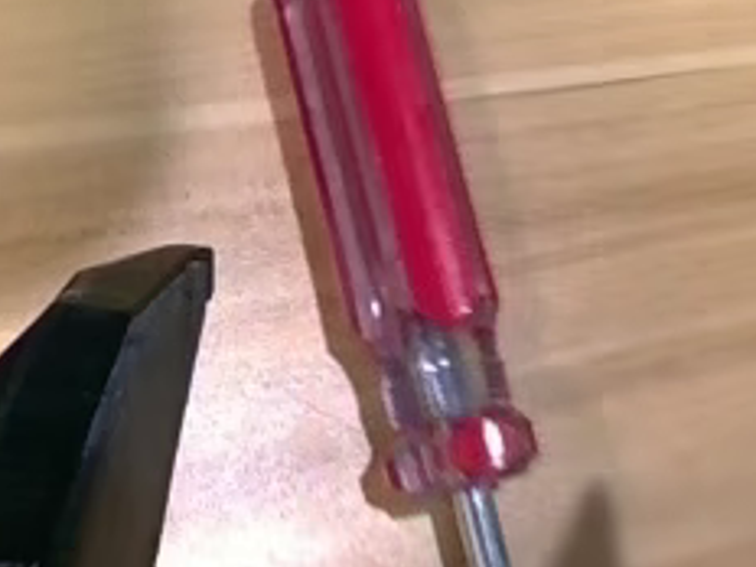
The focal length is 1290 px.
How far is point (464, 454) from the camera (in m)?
0.17
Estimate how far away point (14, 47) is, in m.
0.20
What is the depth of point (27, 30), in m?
0.20
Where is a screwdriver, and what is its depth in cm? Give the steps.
Pixel: (408, 246)
Edge pixels: (367, 342), (497, 309)
Apparent size = sqrt((497 - 367)**2 + (342 - 309)**2) = 134 px
Physical size ~ 1.9 cm
Distance from the camera = focal length * physical size / apparent size = 1290 * 1.9 / 134 = 18.3 cm
